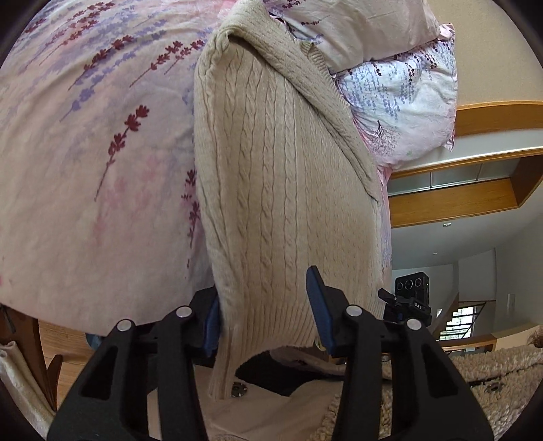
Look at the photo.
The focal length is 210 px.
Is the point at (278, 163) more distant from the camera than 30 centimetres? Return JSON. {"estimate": false}
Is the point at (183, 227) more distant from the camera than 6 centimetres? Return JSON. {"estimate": true}
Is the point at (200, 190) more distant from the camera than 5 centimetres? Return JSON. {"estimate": true}
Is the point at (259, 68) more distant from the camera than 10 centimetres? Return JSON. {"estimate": true}
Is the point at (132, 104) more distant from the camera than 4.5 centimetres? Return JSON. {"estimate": true}
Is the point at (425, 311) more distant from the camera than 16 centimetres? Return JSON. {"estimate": true}
